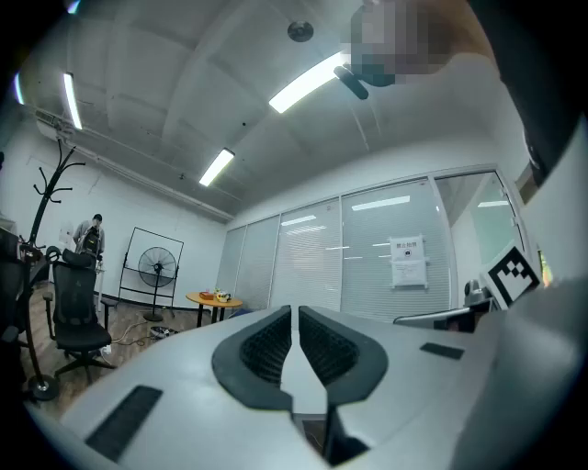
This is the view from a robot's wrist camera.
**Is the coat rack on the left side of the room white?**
No, the coat rack is black.

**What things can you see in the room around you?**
I can see office chairs, a coat rack, a standing fan, a small table, a person, ceiling lights and a glass partition with blinds.

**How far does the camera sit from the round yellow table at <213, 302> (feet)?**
~6.4 feet

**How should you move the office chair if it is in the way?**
Push it gently by its backrest so it rolls.

